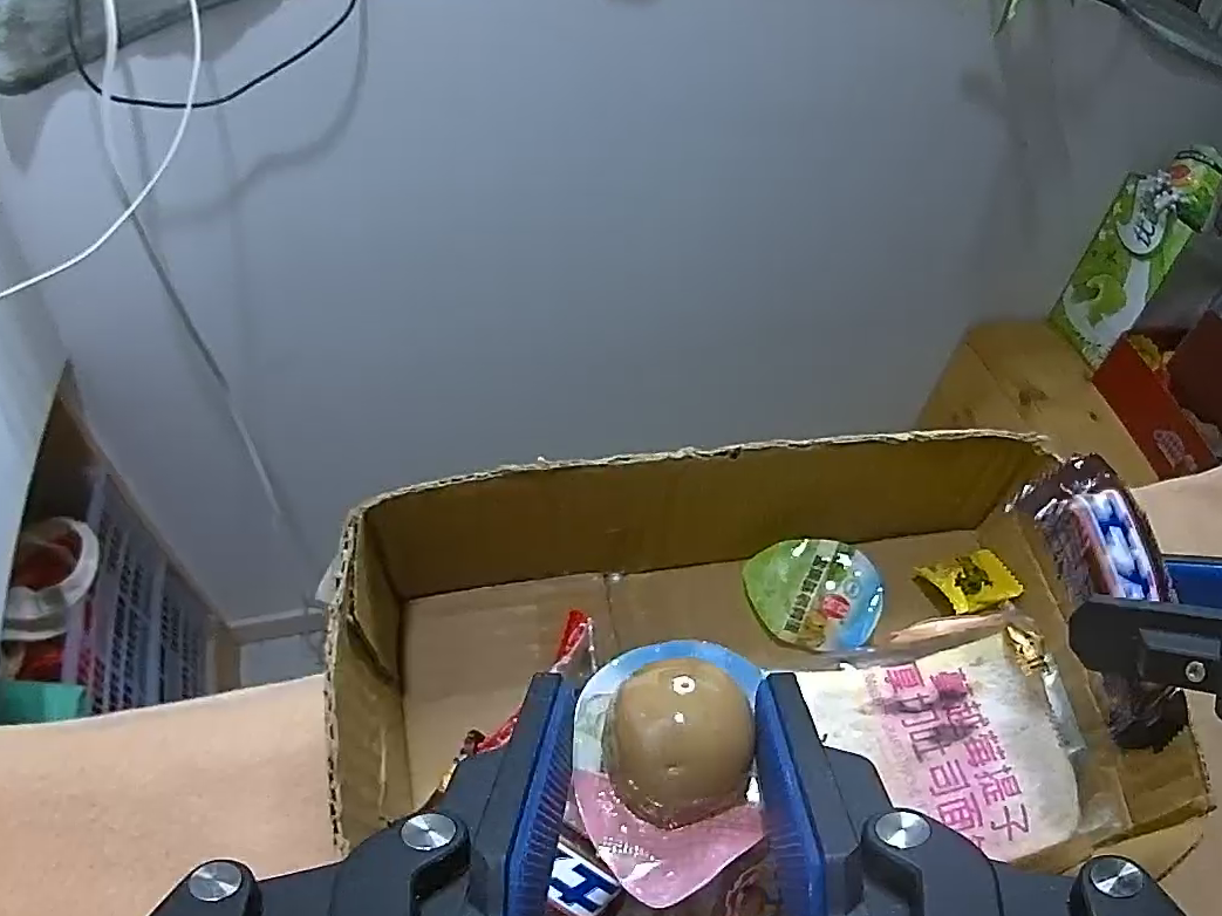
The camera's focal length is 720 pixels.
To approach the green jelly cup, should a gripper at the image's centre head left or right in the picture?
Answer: right
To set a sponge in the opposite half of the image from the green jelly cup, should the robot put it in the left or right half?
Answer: left
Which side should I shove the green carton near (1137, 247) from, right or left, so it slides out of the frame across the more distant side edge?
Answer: right
